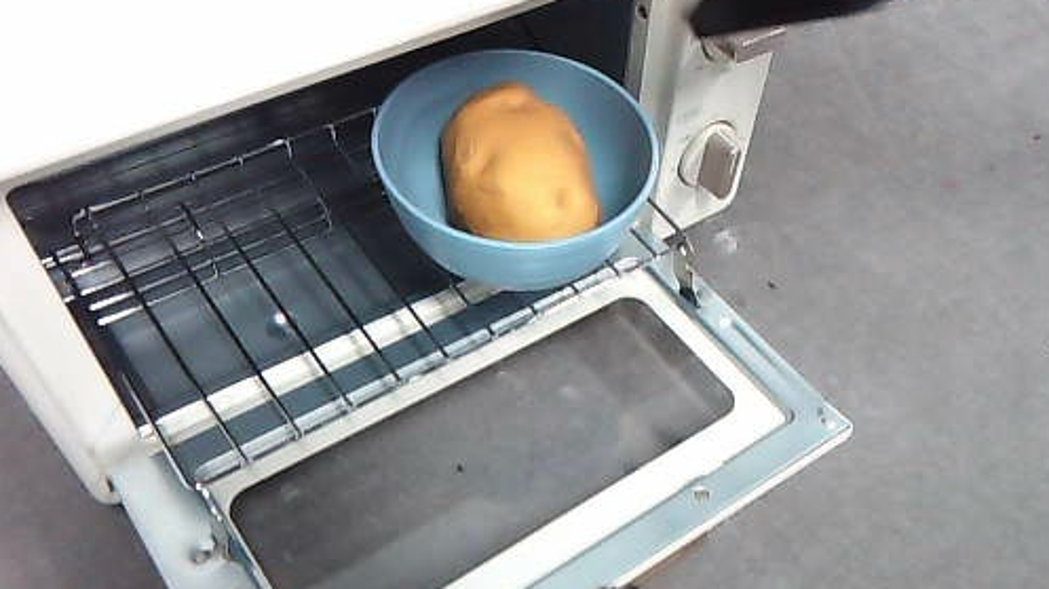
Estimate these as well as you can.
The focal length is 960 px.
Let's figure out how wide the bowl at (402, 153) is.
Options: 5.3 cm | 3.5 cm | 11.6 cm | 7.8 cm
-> 11.6 cm
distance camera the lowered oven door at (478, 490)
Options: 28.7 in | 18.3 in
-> 18.3 in
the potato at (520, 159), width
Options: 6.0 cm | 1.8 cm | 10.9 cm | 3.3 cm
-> 6.0 cm
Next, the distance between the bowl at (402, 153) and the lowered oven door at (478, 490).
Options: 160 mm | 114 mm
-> 160 mm
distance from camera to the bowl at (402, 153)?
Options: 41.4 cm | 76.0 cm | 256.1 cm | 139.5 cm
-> 41.4 cm
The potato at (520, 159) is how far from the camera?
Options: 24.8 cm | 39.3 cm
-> 39.3 cm
